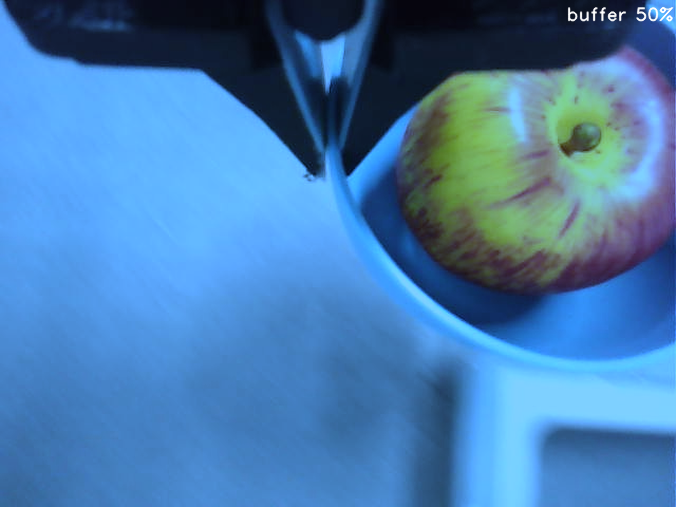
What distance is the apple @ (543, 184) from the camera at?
125 millimeters
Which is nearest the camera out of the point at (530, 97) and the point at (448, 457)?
The point at (530, 97)
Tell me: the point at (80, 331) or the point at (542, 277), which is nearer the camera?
The point at (542, 277)
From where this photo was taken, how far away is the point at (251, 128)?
258 millimeters
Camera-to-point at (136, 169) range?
243 millimeters
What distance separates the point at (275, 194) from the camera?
255 millimeters
